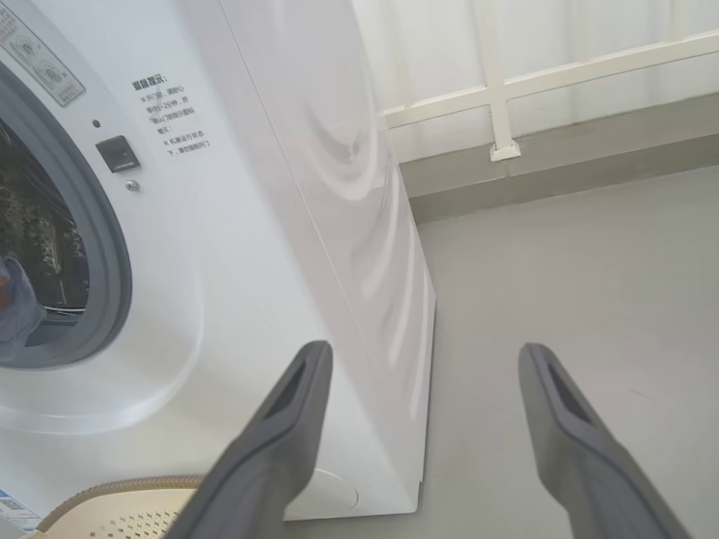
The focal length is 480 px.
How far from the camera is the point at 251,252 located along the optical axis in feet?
1.066

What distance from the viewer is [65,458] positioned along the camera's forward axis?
515 mm

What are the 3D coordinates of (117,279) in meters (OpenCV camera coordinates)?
(-0.187, 0.008, 0.381)

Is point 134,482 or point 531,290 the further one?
point 531,290

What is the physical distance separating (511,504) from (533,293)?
34.8 centimetres

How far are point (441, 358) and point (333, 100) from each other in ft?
1.289

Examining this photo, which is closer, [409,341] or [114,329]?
[114,329]

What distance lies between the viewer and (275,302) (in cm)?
34.6

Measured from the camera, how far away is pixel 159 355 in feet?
1.387

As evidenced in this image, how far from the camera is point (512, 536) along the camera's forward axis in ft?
1.423

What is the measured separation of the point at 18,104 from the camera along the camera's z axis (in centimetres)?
31.3

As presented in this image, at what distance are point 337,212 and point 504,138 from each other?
2.291 ft

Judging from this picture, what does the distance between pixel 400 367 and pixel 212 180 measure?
0.286 m

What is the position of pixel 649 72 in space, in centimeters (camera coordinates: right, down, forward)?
(60.9, -41.7, 93.3)

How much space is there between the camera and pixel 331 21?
0.458 m

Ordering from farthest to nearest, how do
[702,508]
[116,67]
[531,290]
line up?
[531,290], [702,508], [116,67]

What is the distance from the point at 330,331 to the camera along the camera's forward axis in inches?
14.03

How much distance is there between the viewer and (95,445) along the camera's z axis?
493 millimetres

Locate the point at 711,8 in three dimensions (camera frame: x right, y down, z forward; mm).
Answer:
(667, -500, 821)

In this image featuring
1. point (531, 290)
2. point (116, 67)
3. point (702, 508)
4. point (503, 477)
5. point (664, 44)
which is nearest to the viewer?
point (116, 67)

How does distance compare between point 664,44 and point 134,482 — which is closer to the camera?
point 134,482

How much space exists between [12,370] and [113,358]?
4.64 inches

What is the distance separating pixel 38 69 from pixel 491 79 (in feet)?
2.673
